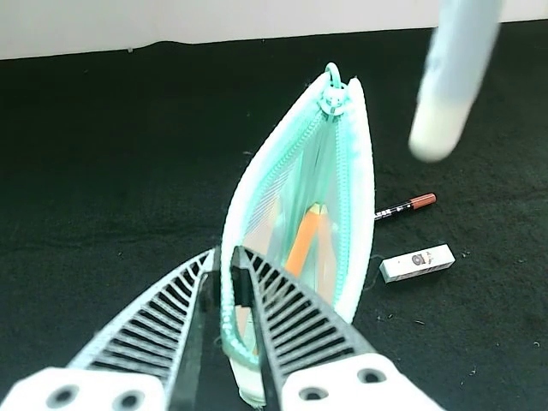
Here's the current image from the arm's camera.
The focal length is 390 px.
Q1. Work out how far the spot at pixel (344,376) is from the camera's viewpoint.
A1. About 7.7 cm

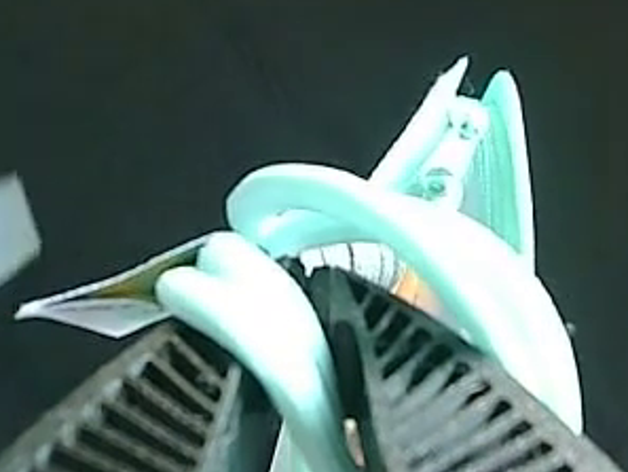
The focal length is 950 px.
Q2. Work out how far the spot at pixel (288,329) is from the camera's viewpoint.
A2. About 11.8 cm

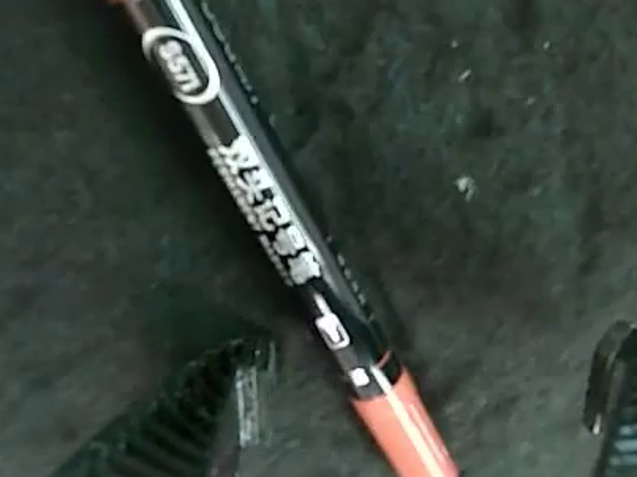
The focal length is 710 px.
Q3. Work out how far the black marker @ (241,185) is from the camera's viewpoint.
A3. About 12.6 cm

